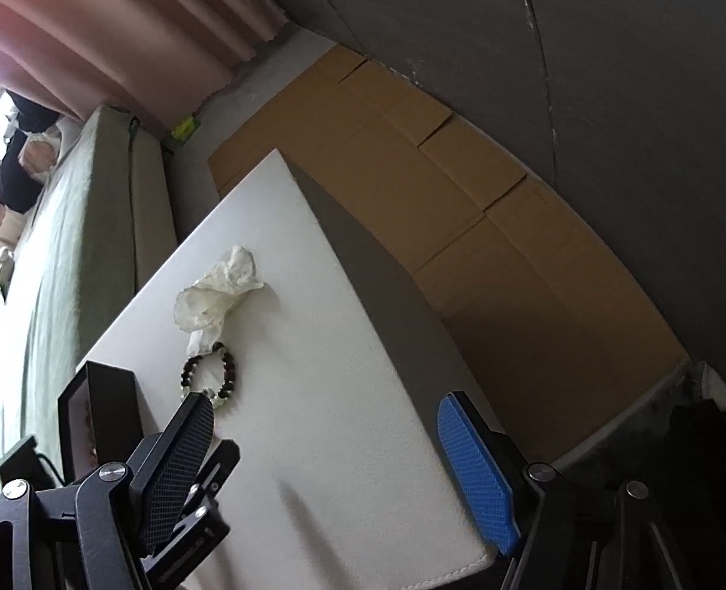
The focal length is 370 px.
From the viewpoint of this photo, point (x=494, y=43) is 42.3 cm away.
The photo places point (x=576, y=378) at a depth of 51.2 cm.
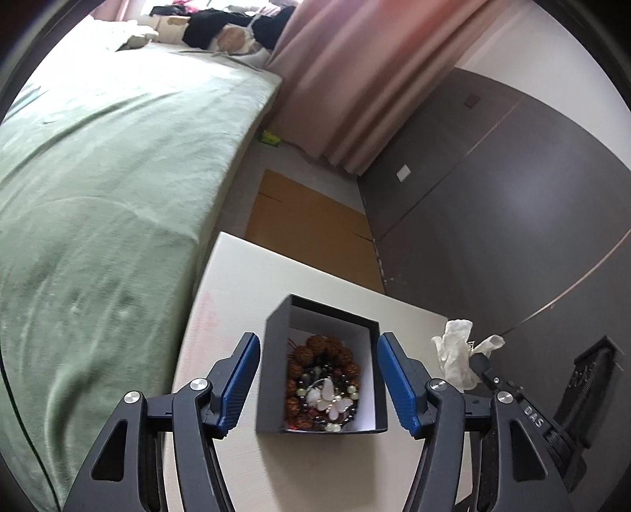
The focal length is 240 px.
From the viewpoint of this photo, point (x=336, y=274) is 102.8 cm away.
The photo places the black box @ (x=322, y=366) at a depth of 22.0 cm.
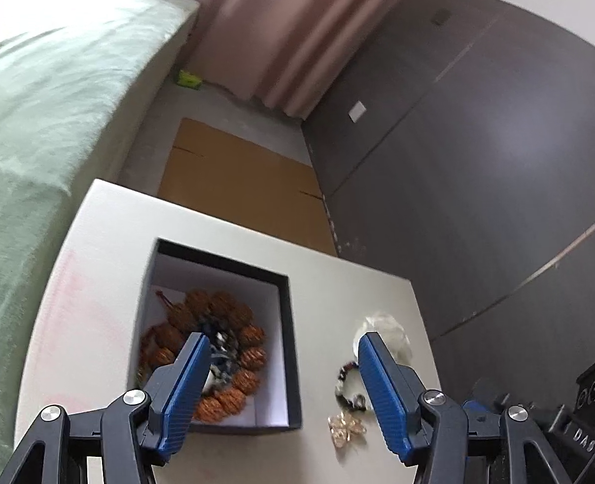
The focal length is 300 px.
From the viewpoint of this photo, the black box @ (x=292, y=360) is 19.5 cm away.
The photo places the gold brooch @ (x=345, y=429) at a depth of 23.9 cm.
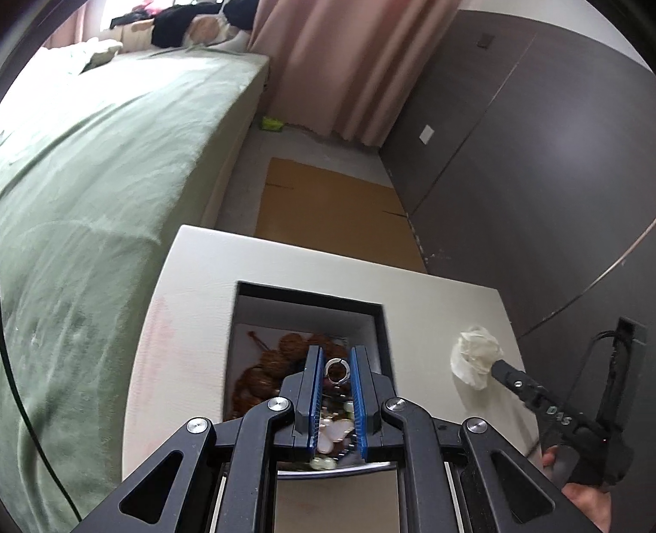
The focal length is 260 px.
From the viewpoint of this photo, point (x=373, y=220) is 112.6 cm away.
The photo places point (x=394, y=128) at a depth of 143.7 cm.
